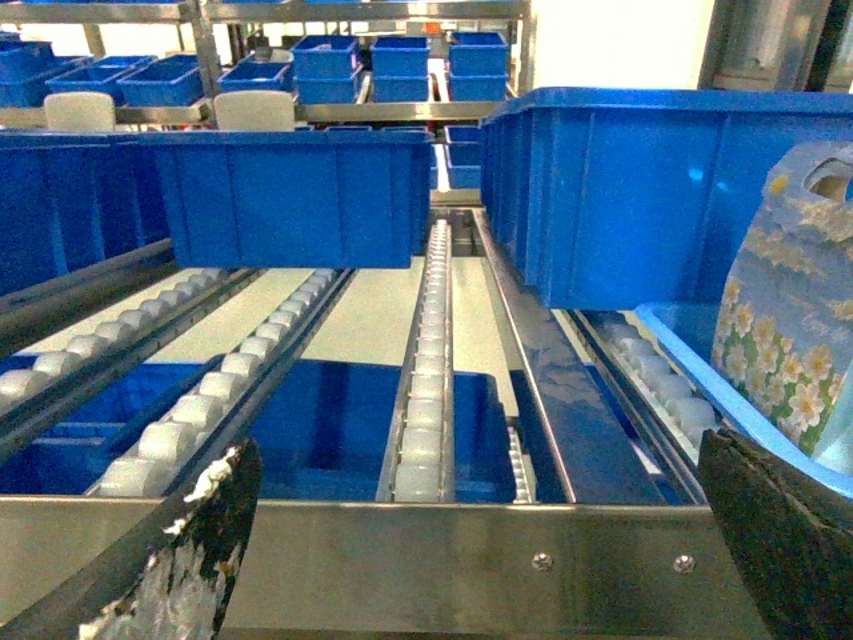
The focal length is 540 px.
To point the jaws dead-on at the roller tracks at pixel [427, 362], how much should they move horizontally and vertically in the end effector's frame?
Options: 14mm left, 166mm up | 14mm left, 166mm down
14mm left, 166mm down
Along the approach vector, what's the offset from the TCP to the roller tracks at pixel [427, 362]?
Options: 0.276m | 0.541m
0.276m
